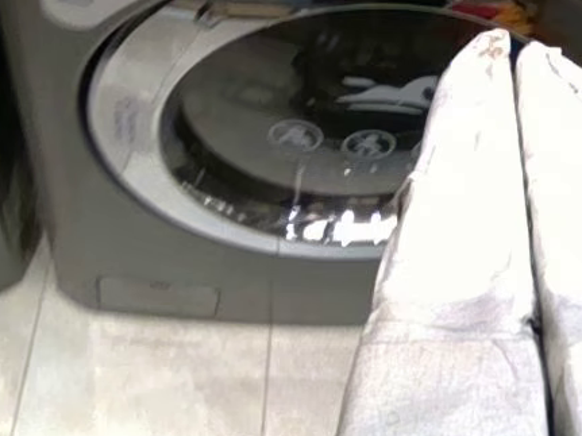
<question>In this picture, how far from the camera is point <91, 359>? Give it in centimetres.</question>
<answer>135.4cm</answer>
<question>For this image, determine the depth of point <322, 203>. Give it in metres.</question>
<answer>1.036m</answer>
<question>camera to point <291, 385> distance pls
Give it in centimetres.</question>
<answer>137.4cm</answer>
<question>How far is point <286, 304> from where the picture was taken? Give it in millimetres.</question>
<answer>1311mm</answer>
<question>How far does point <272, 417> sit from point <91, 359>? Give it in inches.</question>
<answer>10.7in</answer>
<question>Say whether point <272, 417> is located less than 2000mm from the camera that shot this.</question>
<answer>yes</answer>
